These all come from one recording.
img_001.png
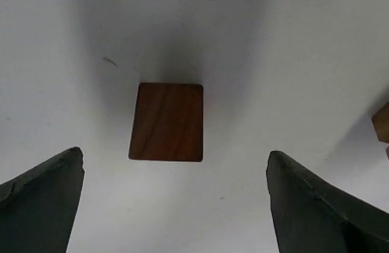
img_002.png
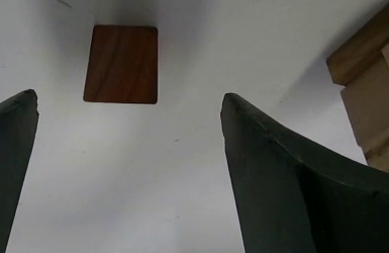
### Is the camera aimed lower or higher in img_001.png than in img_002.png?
higher

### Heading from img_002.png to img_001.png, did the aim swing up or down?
up

